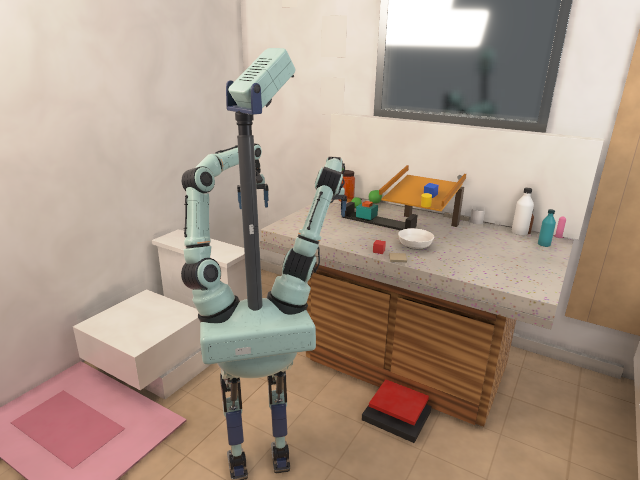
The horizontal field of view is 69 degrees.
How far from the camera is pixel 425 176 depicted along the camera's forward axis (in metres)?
2.615

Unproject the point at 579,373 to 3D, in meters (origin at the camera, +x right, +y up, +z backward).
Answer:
(1.508, -0.776, -2.692)

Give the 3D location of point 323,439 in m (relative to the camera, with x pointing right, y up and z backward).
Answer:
(0.017, -0.952, -2.210)

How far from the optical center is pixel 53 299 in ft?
8.072

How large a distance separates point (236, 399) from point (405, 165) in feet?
5.138

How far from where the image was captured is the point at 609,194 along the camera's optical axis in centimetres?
238.2

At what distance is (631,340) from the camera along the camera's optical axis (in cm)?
258.0

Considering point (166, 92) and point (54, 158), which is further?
point (166, 92)

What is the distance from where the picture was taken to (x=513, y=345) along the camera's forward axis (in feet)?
9.581

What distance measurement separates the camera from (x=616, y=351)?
8.662 ft

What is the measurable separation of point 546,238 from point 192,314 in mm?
1879

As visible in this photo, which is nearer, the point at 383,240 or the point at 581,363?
the point at 383,240

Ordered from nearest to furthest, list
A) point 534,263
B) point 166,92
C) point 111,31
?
1. point 534,263
2. point 111,31
3. point 166,92

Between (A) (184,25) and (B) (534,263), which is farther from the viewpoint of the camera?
(A) (184,25)

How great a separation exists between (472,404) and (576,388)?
29.81 inches

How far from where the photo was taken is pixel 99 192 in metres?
2.557

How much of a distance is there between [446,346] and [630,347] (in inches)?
47.15

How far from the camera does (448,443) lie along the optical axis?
2.201 metres

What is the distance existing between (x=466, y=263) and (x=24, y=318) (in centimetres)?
218.8

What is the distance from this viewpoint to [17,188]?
2184 millimetres

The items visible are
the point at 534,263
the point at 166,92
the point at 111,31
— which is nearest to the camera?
the point at 534,263

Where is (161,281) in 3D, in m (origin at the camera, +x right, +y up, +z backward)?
(-1.059, -0.277, -3.095)

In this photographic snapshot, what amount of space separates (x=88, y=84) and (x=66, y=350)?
1451 millimetres
